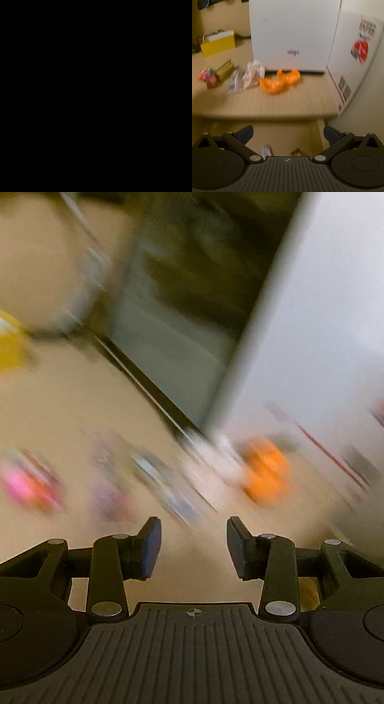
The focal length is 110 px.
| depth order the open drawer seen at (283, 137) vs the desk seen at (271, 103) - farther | open drawer |
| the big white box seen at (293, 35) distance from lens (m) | 0.233 |
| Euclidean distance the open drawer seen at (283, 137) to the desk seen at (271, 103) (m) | 0.125 |
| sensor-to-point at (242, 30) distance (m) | 0.520 |
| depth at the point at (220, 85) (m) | 0.282 |
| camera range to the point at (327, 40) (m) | 0.238 |
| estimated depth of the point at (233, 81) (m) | 0.280 |
